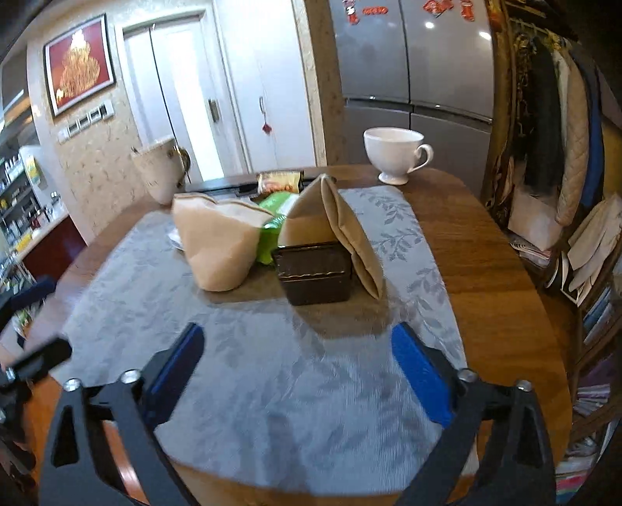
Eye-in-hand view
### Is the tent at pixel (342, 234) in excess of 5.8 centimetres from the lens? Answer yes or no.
Yes

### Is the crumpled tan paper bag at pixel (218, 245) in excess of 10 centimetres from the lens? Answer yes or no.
Yes

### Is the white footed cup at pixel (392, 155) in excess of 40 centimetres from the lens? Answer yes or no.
No

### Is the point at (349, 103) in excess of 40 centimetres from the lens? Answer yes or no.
Yes

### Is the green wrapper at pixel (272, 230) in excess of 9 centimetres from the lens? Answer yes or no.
Yes

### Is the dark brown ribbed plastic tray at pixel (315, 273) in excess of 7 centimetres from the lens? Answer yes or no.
Yes

